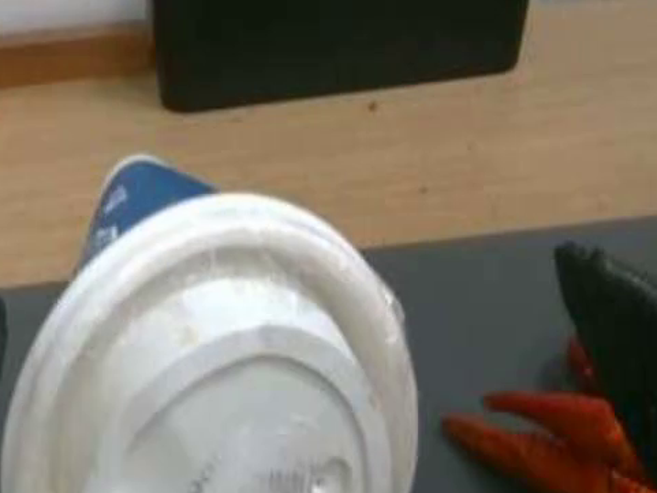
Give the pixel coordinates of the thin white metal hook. I can't tell, because I don't see any thin white metal hook.
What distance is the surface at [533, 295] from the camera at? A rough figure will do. 274 mm.
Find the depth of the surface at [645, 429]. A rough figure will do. 105 mm.
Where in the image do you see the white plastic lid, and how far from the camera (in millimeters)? [212, 444], 123 mm
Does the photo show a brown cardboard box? No.
